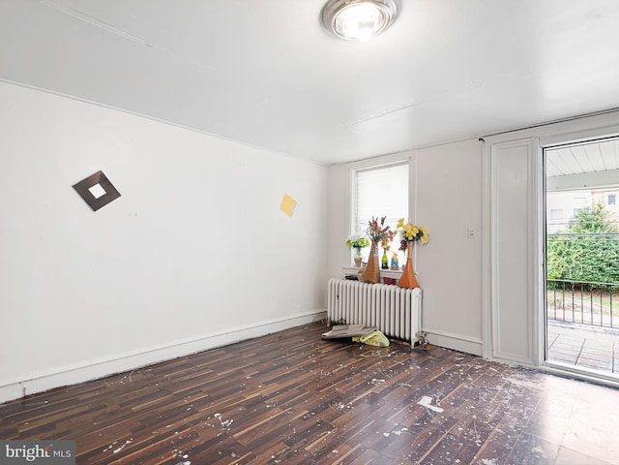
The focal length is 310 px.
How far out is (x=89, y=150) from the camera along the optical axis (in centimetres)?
272

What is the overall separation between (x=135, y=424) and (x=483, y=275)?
3369 millimetres

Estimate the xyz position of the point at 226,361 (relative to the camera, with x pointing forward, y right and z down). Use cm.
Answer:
(316, -83, 130)

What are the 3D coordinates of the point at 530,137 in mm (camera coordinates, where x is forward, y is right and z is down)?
(3105, 2194, -946)

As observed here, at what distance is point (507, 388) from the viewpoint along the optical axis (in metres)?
2.63

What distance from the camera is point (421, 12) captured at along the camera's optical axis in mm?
1562

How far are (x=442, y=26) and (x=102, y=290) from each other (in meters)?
3.21

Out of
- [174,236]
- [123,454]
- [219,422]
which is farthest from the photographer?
[174,236]

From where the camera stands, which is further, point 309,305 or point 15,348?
point 309,305

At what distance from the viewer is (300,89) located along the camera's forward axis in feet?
7.93

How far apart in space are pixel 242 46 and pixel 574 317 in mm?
5985

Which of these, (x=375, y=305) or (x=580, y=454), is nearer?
(x=580, y=454)

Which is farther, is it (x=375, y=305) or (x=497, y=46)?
(x=375, y=305)

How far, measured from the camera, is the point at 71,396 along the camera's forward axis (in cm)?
241

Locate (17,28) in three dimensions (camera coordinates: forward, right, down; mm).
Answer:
(1734, -1616, -1129)

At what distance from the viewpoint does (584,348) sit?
368cm

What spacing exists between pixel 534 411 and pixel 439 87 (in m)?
2.47

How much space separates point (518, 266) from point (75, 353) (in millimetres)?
4166

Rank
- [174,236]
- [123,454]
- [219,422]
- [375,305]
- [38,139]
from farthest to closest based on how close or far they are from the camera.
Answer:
[375,305] > [174,236] > [38,139] > [219,422] > [123,454]

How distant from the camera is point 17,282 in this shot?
2389mm

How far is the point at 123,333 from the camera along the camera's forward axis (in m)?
2.90

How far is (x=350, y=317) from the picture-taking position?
427 cm

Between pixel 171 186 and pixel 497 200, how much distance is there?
3409mm
